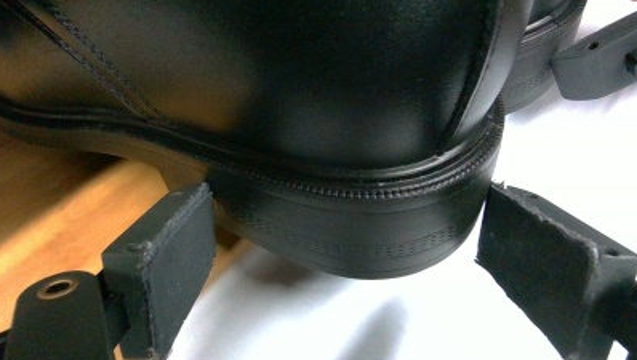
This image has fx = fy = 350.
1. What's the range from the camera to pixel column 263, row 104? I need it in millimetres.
67 mm
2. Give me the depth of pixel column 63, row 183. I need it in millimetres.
153 mm
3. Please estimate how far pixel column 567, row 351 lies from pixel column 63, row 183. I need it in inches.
7.4 in
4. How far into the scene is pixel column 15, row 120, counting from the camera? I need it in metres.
0.110 m
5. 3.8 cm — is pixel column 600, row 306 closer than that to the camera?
No
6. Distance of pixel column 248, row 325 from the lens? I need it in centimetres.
12.5 cm
